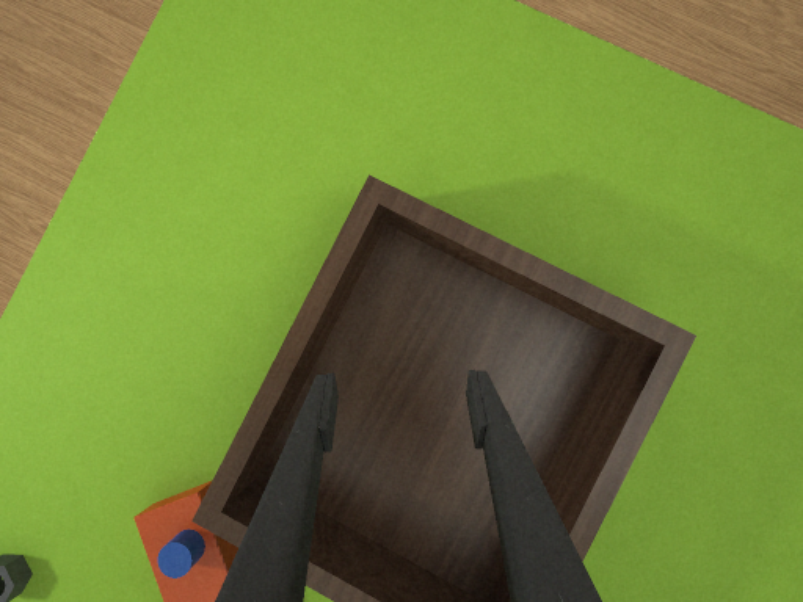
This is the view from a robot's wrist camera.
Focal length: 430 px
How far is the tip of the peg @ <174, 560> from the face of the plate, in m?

0.012

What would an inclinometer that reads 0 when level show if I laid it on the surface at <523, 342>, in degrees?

0

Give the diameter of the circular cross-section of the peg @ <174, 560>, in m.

0.016

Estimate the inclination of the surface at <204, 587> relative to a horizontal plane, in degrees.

0

